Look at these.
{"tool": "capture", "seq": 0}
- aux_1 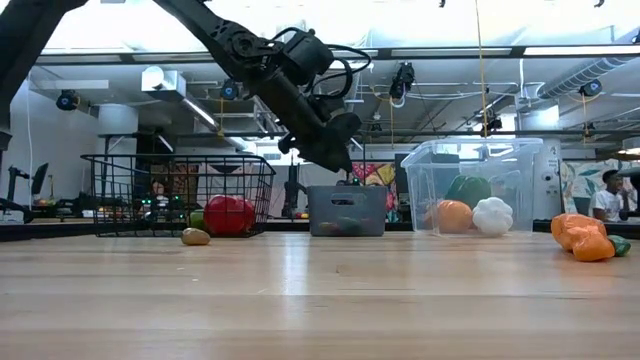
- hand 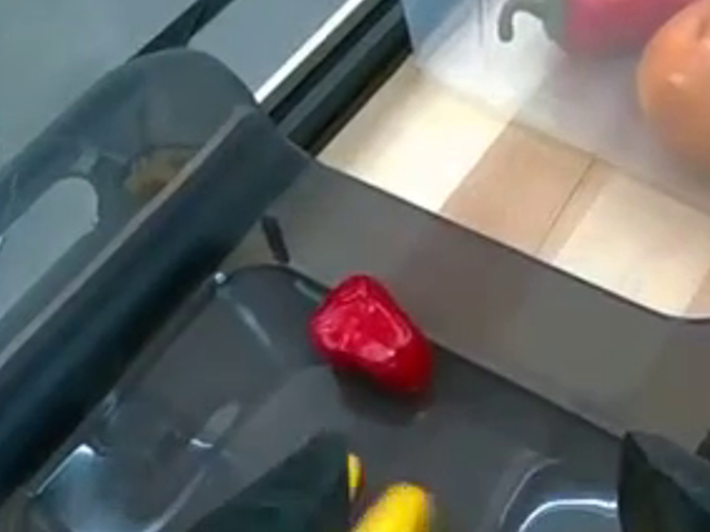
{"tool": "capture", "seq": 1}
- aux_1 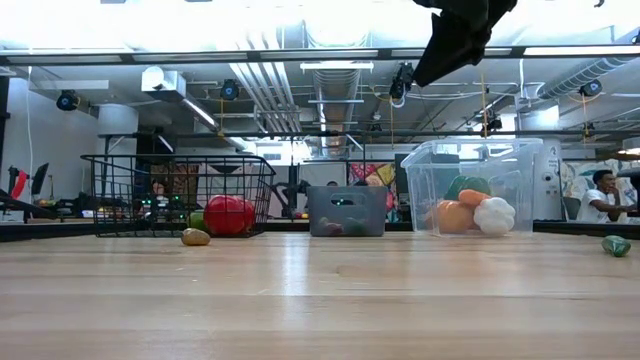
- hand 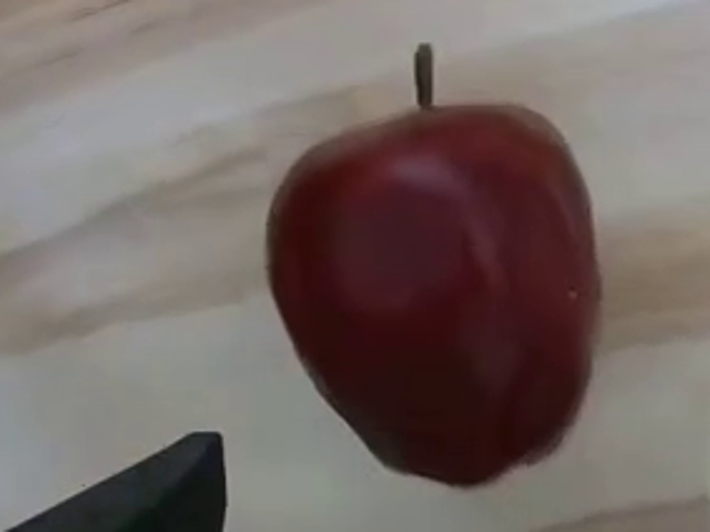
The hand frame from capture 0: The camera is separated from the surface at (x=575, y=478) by 21.5 centimeters.
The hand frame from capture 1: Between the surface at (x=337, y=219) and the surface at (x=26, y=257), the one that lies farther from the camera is the surface at (x=26, y=257).
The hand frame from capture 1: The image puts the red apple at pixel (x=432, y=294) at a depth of 13.8 centimeters.
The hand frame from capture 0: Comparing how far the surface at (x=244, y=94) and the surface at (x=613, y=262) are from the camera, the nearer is the surface at (x=244, y=94).
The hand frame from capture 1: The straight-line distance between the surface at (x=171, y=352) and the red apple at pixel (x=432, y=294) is 9.8 centimeters.
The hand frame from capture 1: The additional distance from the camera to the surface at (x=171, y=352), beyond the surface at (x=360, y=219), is 7.1 centimeters.
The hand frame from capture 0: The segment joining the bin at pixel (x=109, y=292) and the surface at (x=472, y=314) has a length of 10.4 centimeters.
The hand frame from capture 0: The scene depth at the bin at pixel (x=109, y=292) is 23.9 centimeters.
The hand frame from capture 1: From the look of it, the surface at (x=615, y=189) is 19.0 centimeters from the camera.
